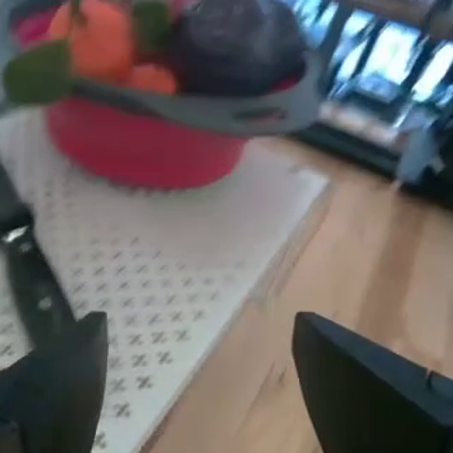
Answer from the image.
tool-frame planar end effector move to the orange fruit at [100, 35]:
left: 4.2cm, then up: 7.9cm
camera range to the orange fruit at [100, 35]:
21.9cm
